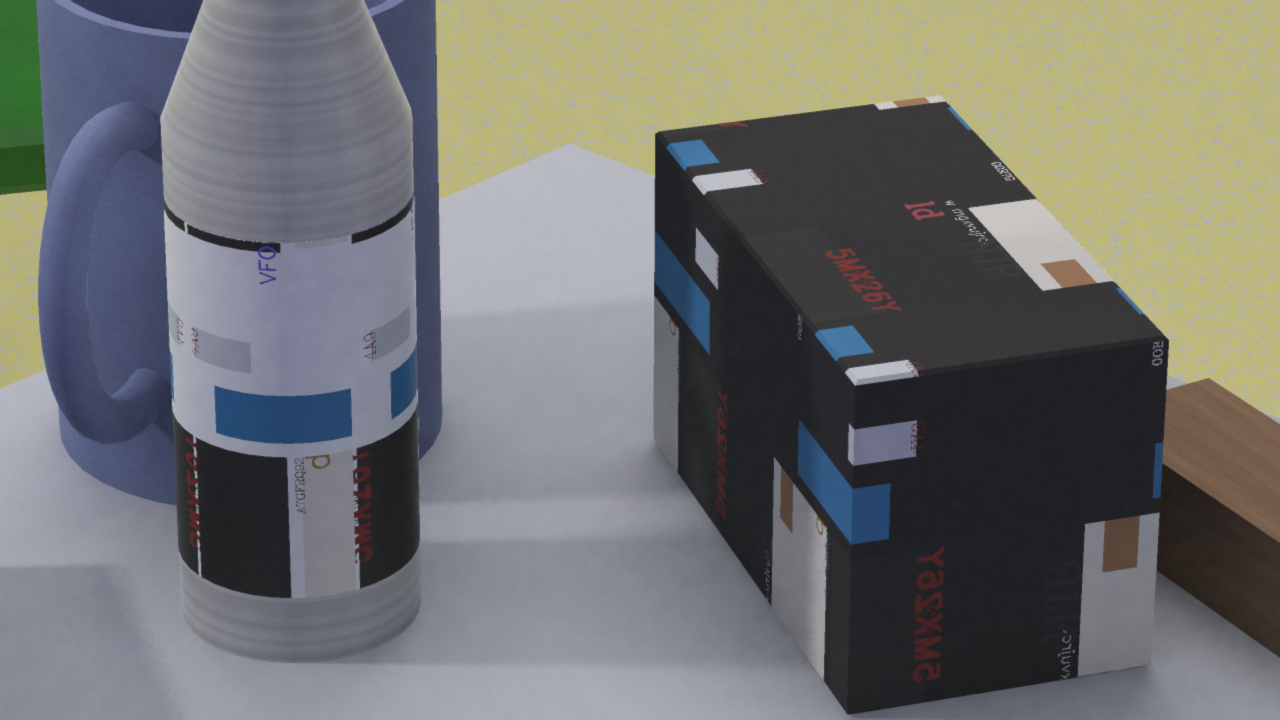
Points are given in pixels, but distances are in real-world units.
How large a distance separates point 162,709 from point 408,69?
14.8cm

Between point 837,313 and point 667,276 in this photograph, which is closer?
point 837,313

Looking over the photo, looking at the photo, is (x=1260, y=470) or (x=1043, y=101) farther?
(x=1043, y=101)

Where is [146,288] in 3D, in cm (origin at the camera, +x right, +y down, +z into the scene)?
(-10.3, -1.5, 105.6)

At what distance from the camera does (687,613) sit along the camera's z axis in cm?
103.6

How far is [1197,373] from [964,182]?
1.902 meters

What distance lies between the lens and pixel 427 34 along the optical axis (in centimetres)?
106.0

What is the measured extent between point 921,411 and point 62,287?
0.179 meters

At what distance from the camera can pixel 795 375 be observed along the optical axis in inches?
39.40

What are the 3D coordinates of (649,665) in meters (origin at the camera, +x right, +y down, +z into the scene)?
(0.002, 0.062, 1.017)

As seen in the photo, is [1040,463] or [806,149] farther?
[806,149]

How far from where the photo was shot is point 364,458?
3.288 ft

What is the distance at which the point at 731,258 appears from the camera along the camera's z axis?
1031mm

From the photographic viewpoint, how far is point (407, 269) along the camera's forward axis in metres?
0.997

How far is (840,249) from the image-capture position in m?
1.018

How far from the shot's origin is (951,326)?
0.987 metres

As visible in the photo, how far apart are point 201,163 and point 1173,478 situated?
21.4cm
